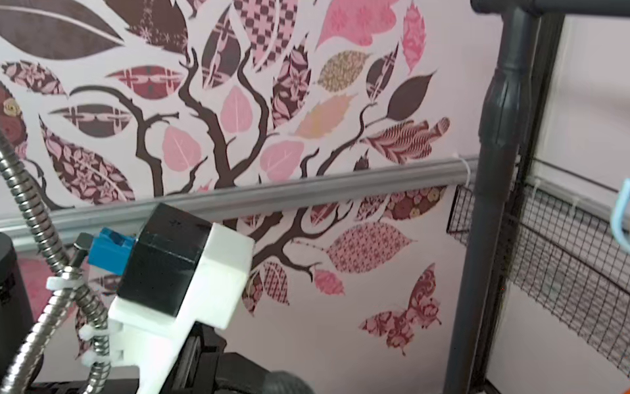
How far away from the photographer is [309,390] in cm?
9.6

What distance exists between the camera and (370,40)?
1.966 feet

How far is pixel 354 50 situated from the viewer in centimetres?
59.7

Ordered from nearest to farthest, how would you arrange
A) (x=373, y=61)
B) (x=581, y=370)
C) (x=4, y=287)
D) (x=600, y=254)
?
(x=4, y=287) → (x=373, y=61) → (x=600, y=254) → (x=581, y=370)

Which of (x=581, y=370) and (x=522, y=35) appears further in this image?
(x=581, y=370)

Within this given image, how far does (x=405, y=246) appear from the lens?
0.755 m

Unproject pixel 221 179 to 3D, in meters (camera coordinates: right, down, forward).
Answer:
(-0.124, -0.022, 0.589)

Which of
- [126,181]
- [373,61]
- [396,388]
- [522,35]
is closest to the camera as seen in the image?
[522,35]

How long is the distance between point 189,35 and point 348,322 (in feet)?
1.641

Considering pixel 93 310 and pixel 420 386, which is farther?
pixel 420 386

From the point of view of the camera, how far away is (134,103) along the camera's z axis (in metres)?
0.516

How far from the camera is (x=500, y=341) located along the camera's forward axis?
88.2cm

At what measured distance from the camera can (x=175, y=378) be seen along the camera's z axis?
0.214 metres

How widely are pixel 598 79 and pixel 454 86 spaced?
0.205m

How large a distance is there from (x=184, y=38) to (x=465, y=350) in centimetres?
42.8

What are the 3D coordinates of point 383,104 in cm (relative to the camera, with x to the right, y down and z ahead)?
(9.9, -12.7, 64.1)

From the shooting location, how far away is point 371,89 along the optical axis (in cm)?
62.7

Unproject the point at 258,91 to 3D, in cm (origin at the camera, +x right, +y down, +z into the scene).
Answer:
(-7.2, -12.7, 56.6)

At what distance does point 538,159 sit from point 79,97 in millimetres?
694

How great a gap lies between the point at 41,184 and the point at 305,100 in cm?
33.0

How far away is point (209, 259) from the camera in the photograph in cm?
17.1

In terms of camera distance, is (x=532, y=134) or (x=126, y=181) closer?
(x=126, y=181)
